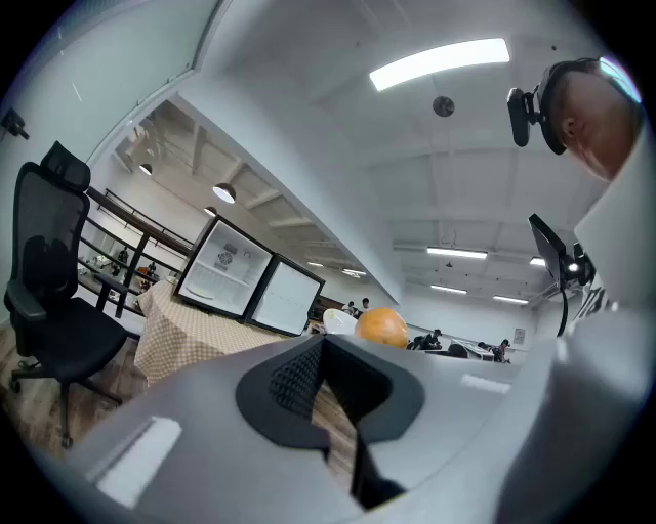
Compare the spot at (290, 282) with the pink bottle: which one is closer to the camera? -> I can't answer that: there isn't a pink bottle in the photo.
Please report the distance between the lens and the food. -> In camera coordinates, the food has a depth of 0.18 metres.
